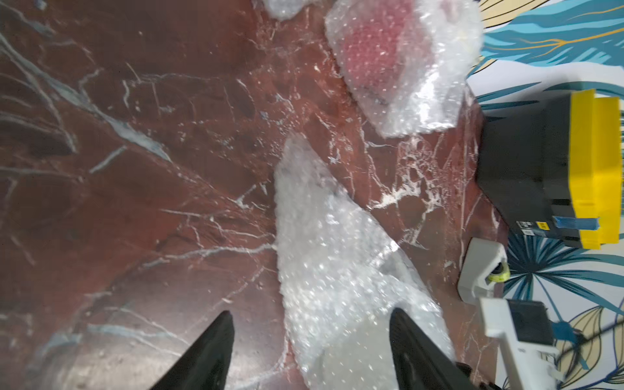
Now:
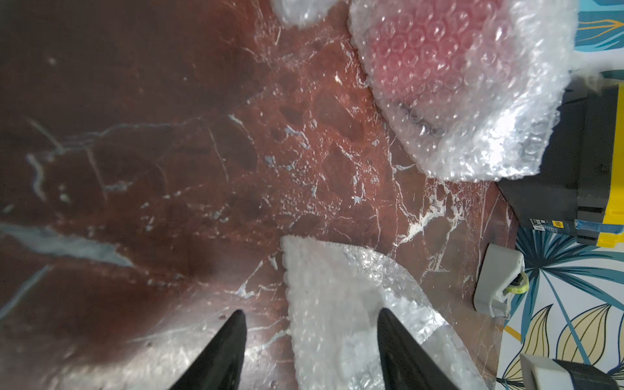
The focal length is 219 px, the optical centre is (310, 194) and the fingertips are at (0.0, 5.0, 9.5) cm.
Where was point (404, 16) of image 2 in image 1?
[357, 21]
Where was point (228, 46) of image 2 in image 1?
[239, 37]
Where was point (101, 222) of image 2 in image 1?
[155, 128]
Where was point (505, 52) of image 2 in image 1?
[417, 38]
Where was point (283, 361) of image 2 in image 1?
[269, 269]
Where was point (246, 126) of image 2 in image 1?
[248, 88]
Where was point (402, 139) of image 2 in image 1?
[365, 112]
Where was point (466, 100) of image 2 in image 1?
[401, 75]
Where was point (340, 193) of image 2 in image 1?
[318, 151]
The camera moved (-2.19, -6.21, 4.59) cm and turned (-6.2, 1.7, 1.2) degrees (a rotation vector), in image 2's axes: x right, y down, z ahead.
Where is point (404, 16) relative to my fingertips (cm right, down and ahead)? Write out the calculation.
In image 1: (357, 21)
Lens distortion: small
Without the rotation = (357, 21) rotated by (6.2, -1.7, -1.2) degrees = (350, -21)
Parallax in x = 350 - 404 = -54 px
Pixels from centre = 350 - 310 = 40 px
Depth = (focal length · move right - pixels from centre · move ahead) / parallax = (219 · (-2.19) - 40 · 4.59) / (-54) = (-479.61 - 183.6) / (-54) = -663.21 / (-54) = 12.3 cm
Right of the camera ≈ 5.3 cm
Down from the camera ≈ -9.4 cm
From the fingertips = (right, down, depth) - fingertips = (5.3, -9.4, 12.3) - (0.0, 5.0, 9.5) = (5.3, -14.4, 2.8) cm
Between the fingers? no
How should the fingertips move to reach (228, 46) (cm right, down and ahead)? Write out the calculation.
In image 1: (239, 37)
Lens distortion: small, but non-square pixels can throw off triangulation
Depth ≈ 11.0 cm
Right of the camera ≈ -4.1 cm
Down from the camera ≈ -7.0 cm
From the fingertips = (right, down, depth) - fingertips = (-4.1, -7.0, 11.0) - (0.0, 5.0, 9.5) = (-4.1, -12.0, 1.5) cm
Between the fingers? no
